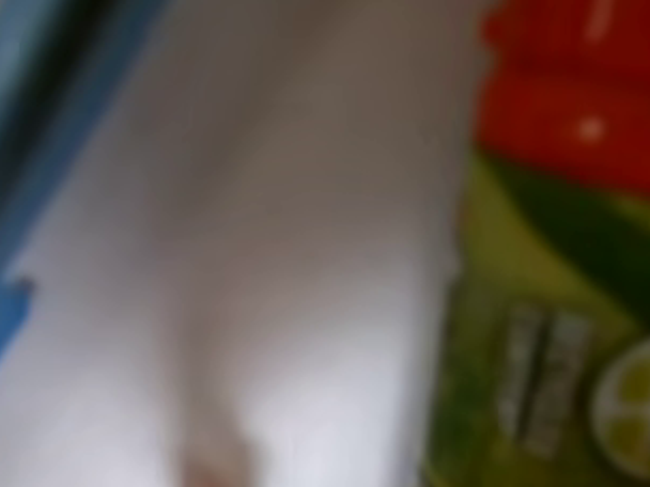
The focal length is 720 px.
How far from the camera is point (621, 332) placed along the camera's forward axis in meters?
0.04

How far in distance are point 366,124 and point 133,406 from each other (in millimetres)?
31

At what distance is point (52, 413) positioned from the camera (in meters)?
0.06

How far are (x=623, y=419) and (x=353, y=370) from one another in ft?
0.08

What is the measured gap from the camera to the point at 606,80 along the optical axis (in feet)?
0.13

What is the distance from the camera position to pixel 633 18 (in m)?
0.04

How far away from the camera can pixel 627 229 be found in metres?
0.04

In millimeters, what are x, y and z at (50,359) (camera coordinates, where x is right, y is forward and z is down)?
(-23, 60, 10)

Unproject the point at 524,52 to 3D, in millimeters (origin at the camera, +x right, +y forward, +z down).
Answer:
(11, 43, -10)

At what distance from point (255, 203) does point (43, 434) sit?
0.03 metres

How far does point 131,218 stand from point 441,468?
3.0cm

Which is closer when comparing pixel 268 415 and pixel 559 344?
pixel 559 344

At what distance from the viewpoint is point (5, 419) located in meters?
0.06

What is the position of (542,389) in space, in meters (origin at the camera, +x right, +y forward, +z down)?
(0.013, 0.042, 0.009)

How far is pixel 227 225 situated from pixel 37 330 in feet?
0.06

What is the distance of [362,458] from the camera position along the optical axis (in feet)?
0.21

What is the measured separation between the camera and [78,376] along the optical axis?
61 mm

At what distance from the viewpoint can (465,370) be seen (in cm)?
4.6

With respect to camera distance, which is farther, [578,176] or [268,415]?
[268,415]
